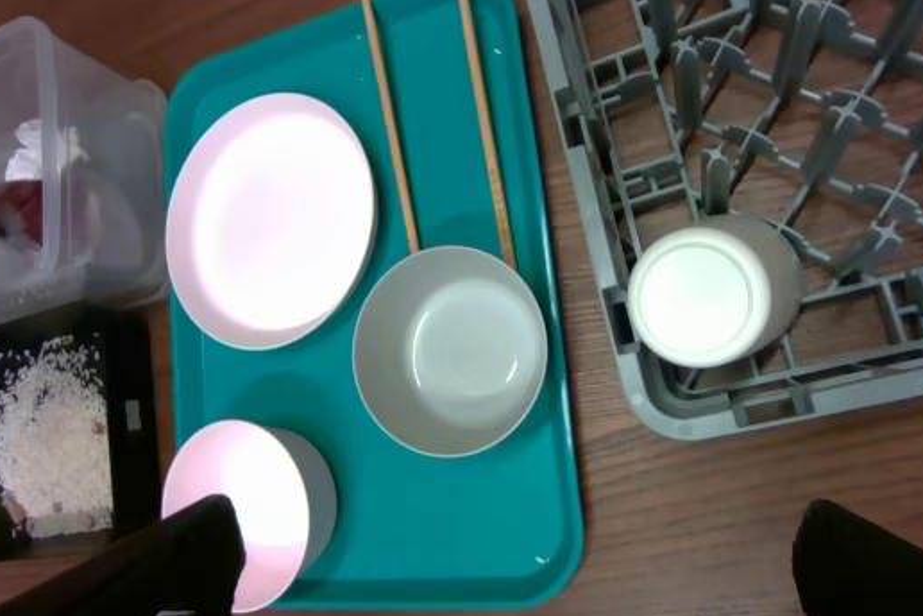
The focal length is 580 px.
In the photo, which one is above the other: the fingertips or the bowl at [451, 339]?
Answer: the bowl at [451, 339]
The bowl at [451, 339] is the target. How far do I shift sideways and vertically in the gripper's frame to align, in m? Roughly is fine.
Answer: left 0.04 metres, down 0.10 metres
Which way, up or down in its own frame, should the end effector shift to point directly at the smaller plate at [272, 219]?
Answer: down
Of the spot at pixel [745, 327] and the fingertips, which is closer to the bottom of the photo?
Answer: the fingertips
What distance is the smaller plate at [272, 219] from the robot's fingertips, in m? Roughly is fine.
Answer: 0.40 metres
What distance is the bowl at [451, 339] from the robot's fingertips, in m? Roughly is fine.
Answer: 0.28 metres
